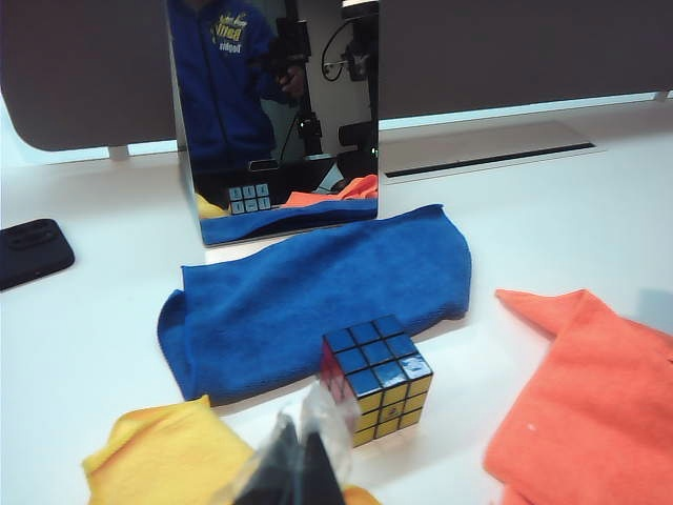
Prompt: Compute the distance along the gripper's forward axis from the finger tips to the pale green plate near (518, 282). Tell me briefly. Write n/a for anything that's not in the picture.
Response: n/a

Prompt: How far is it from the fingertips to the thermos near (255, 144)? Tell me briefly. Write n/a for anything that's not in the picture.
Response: n/a

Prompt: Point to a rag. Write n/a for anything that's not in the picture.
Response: (317, 296)

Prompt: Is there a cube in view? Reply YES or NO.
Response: YES.

